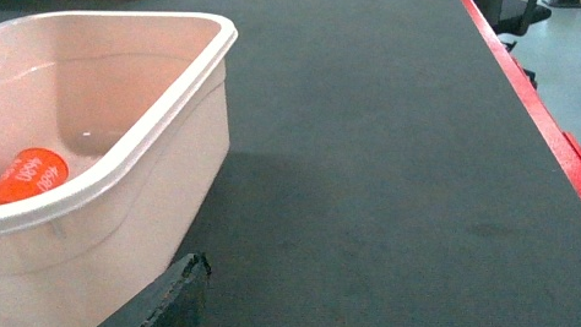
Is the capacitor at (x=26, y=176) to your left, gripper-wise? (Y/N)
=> Y
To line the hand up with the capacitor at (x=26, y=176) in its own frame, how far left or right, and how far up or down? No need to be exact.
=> Go 30 centimetres left and 16 centimetres down.
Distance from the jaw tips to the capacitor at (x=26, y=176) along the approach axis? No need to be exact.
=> The capacitor at (x=26, y=176): 28 centimetres.
